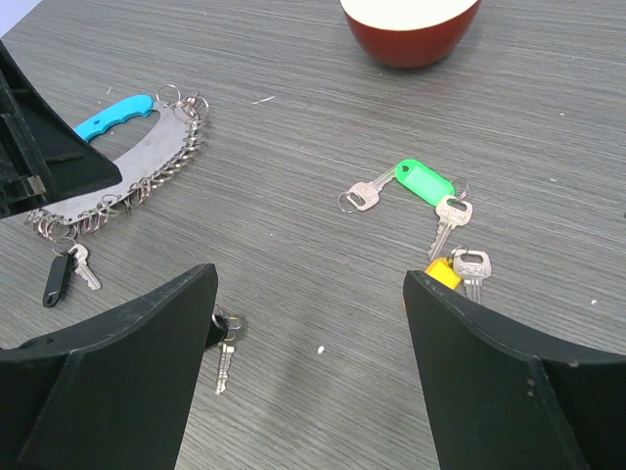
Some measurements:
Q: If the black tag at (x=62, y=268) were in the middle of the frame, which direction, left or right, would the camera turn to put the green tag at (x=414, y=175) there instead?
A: Right
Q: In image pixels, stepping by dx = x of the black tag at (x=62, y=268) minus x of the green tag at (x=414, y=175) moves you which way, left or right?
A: Left
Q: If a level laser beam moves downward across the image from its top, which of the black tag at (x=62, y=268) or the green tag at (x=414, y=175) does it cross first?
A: The green tag
